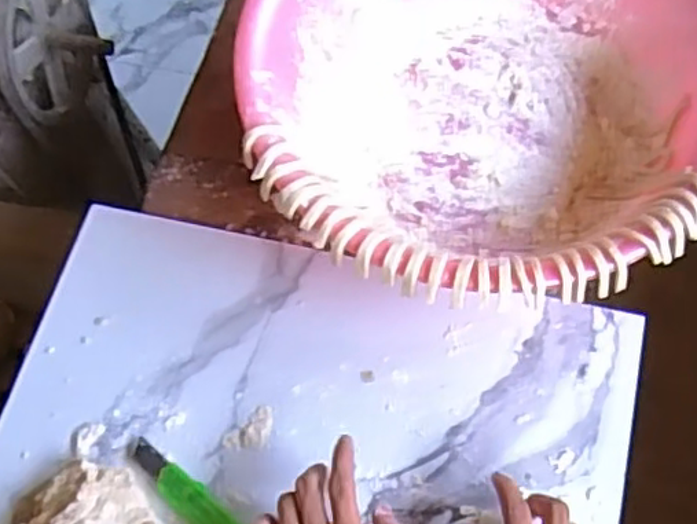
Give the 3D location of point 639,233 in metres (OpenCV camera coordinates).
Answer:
(0.220, -0.022, 0.580)

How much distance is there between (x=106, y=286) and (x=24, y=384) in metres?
0.10

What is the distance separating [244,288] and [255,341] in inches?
2.07

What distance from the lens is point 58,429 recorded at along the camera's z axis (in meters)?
0.65

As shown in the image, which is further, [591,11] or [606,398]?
[591,11]

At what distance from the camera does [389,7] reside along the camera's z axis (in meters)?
0.80

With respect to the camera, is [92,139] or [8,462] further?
[92,139]

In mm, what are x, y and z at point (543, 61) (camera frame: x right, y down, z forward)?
(195, -198, 787)

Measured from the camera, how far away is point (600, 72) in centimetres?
77.8

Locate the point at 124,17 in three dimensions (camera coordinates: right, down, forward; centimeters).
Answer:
(-52.2, -57.4, 200.8)

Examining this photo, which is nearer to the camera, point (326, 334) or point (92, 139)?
point (326, 334)

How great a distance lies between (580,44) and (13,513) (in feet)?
2.16

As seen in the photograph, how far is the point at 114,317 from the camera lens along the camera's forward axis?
27.36 inches

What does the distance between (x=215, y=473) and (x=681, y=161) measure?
461 millimetres

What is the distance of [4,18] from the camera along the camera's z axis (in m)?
0.95

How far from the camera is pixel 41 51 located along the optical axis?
101.9cm

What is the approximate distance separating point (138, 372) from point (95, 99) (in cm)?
68.4

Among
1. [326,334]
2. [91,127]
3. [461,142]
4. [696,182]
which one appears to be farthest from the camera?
[91,127]

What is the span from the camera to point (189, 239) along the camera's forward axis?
0.73 m

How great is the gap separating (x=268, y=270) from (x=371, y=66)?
235 millimetres

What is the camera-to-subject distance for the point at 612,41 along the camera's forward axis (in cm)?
76.8

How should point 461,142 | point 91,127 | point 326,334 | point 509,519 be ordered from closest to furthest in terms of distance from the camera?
point 509,519 < point 326,334 < point 461,142 < point 91,127

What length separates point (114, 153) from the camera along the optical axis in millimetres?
1258
